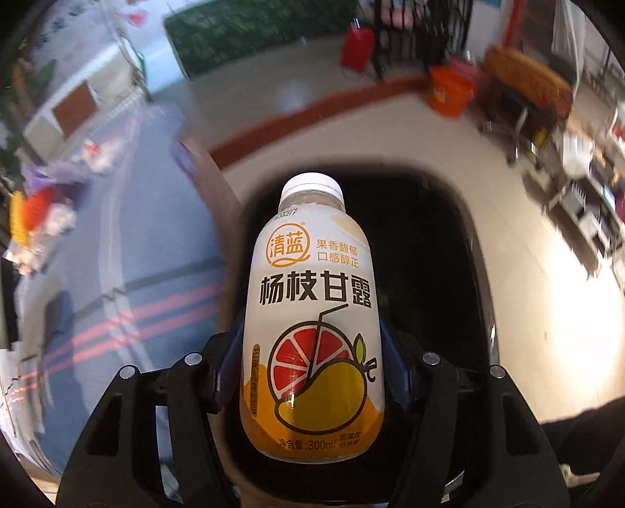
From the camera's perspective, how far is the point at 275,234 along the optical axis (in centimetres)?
10.4

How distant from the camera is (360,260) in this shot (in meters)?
0.10

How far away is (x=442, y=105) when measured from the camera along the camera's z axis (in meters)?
1.12

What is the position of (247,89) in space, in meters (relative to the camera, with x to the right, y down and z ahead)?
(-0.434, -1.049, 1.233)

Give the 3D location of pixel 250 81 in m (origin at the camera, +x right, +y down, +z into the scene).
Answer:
(-0.445, -1.186, 1.299)

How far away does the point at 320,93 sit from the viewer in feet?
3.67

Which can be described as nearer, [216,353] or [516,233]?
[216,353]

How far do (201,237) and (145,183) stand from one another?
0.310 ft

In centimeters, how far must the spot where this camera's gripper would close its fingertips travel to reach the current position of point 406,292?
18.0

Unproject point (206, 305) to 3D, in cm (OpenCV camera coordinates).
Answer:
(-8.6, 4.1, 17.4)

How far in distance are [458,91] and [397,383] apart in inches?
61.58

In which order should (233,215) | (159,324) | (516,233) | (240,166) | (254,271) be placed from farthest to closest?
(240,166), (516,233), (233,215), (159,324), (254,271)

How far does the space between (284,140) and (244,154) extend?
0.718ft

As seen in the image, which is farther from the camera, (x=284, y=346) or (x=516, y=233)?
(x=516, y=233)

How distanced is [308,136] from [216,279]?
3.761 ft

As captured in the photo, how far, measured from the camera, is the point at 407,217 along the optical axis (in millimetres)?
251

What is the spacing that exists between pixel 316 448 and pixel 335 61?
77.47 inches

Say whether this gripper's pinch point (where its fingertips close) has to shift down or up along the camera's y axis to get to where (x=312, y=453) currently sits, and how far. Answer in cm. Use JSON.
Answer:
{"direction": "down", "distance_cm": 2.8}

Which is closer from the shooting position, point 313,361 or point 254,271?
point 313,361

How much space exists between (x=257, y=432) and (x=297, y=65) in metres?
1.94

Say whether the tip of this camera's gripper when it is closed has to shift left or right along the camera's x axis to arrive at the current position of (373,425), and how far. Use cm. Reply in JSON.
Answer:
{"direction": "right", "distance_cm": 2.0}

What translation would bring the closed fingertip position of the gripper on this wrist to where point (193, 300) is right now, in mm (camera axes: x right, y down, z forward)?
(-97, 0, 39)

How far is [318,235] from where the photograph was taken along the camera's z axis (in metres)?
0.10

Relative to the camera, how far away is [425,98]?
1285 millimetres

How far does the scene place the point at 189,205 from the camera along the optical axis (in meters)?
0.19

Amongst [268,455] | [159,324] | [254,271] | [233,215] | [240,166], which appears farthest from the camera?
[240,166]

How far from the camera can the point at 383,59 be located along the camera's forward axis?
1069 millimetres
